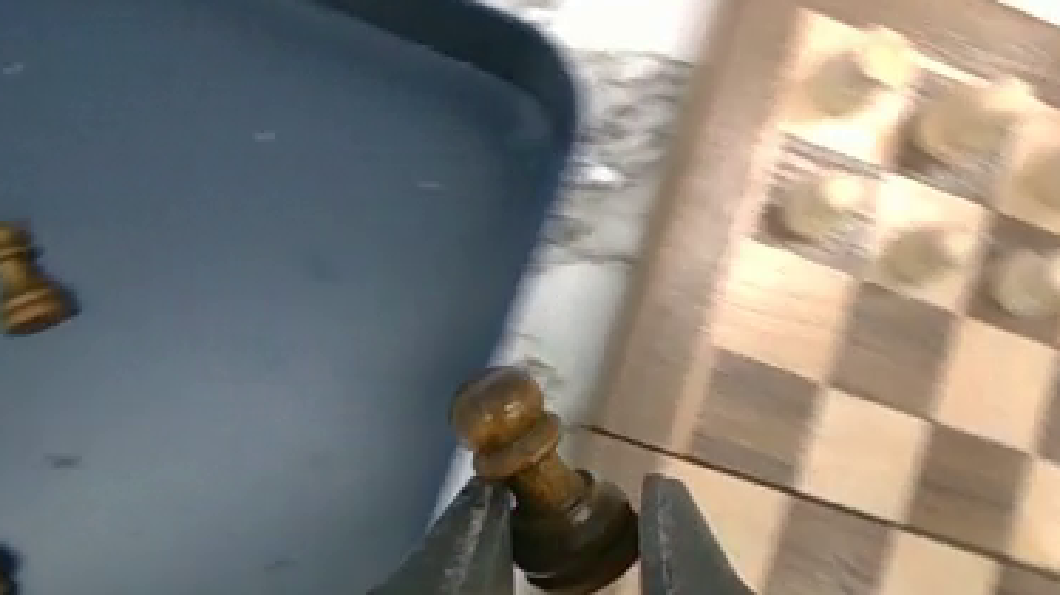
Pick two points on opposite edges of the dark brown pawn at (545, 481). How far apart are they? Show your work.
Real size ≈ 3.0 cm
Edge pixels: (490, 370), (599, 588)
Size in the image = sqrt((599 - 490)^2 + (588 - 370)^2) = 244 px
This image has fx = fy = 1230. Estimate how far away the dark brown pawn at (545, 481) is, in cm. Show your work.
Depth = focal length * real size / size in the image = 1230 * 3.0 / 244 = 15.1 cm
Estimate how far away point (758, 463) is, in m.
0.32
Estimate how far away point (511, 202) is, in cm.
32.9
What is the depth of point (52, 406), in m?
0.31
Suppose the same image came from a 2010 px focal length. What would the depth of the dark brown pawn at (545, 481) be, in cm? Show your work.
Depth = focal length * real size / size in the image = 2010 * 3.0 / 244 = 24.7 cm
